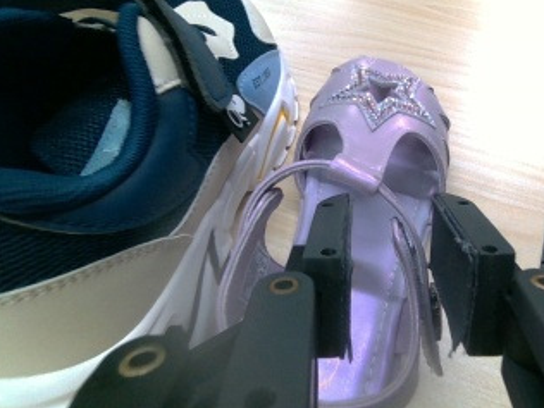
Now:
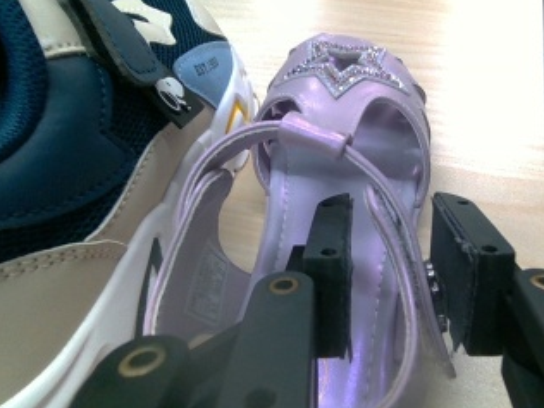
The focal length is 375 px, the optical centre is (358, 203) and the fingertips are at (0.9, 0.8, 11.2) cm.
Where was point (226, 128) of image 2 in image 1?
[271, 132]
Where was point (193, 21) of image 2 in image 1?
[252, 32]
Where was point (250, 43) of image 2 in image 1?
[293, 42]
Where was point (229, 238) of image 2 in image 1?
[269, 231]
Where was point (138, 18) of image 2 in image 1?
[208, 31]
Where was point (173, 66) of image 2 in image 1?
[236, 82]
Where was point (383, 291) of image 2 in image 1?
[391, 296]
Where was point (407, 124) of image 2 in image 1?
[429, 154]
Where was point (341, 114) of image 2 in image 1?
[376, 148]
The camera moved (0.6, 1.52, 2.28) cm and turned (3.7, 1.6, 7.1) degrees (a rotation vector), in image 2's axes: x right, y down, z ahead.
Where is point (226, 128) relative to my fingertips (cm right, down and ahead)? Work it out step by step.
Same point in image 1: (271, 132)
Lens distortion: small
With the camera's turn undone = (271, 132) rotated by (-3.7, -1.6, -7.1) degrees = (254, 168)
Shift in y = 168 - 128 = 40 px
Pixels from centre = 168 - 203 = -35 px
Depth = (focal length * move down - pixels from centre * move ahead) / shift = (375 * 1.52 - (-35) * 2.28) / 40 = (570 - (-79.8)) / 40 = 649.8 / 40 = 16.2 cm
Right of the camera = (x - centre x) * depth / focal length = (226 - 358) * 16.2 / 375 = -5.7 cm
Down from the camera = (y - centre y) * depth / focal length = (128 - 203) * 16.2 / 375 = -3.2 cm
From the fingertips = (right, down, depth) - fingertips = (-5.7, -3.2, 16.2) - (0.9, 0.8, 11.2) = (-6.6, -4.0, 5.0) cm
Would closing now pinch that exact spot? no
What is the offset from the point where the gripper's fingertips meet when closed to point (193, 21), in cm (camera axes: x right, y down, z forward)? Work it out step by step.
Same point in image 1: (252, 32)
Lens distortion: small
With the camera's turn undone = (252, 32) rotated by (-3.7, -1.6, -7.1) degrees = (225, 74)
Shift in y = 74 - 21 = 53 px
Pixels from centre = 74 - 203 = -129 px
Depth = (focal length * move down - pixels from centre * move ahead) / shift = (375 * 1.52 - (-129) * 2.28) / 53 = (570 - (-294.12)) / 53 = 864.12 / 53 = 16.3 cm
Right of the camera = (x - centre x) * depth / focal length = (193 - 358) * 16.3 / 375 = -7.2 cm
Down from the camera = (y - centre y) * depth / focal length = (21 - 203) * 16.3 / 375 = -7.9 cm
From the fingertips = (right, down, depth) - fingertips = (-7.2, -7.9, 16.3) - (0.9, 0.8, 11.2) = (-8.1, -8.7, 5.1) cm
Would closing now pinch that exact spot? no
